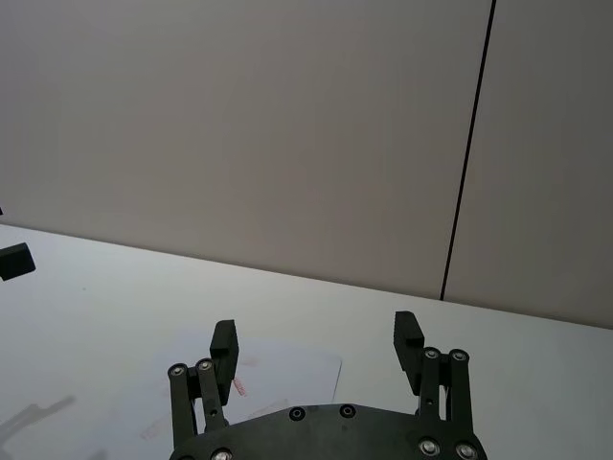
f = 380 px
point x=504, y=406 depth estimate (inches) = 15.0
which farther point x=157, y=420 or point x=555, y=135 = point x=555, y=135
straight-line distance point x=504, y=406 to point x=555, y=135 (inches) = 11.8
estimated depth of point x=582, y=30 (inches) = 14.8
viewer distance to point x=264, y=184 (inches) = 22.3
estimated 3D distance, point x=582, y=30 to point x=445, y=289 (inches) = 13.3
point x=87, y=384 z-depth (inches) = 15.7
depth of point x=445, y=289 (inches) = 21.2
